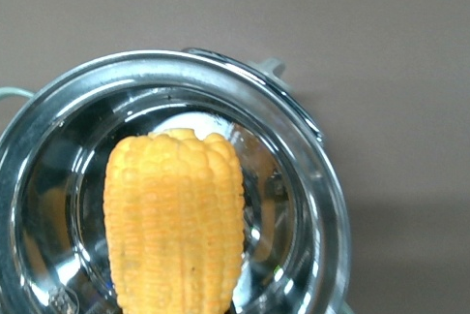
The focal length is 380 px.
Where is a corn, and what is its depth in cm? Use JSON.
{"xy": [172, 205], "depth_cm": 11.8}
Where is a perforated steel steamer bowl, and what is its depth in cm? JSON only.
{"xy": [44, 246], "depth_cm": 27.6}
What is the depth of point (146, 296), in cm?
12.1
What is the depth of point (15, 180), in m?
0.248
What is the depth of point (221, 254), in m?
0.122
